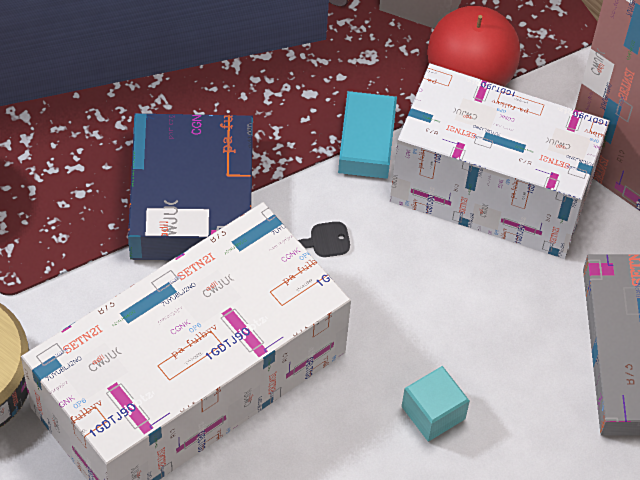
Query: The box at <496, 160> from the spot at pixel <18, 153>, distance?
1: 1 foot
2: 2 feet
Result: 1
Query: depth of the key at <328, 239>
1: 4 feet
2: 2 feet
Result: 1
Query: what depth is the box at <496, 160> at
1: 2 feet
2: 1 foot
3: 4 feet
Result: 3
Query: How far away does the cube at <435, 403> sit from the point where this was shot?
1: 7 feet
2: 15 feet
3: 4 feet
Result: 3
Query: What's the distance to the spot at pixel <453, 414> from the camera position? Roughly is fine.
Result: 4 feet
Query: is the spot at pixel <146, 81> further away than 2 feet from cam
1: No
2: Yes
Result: 2
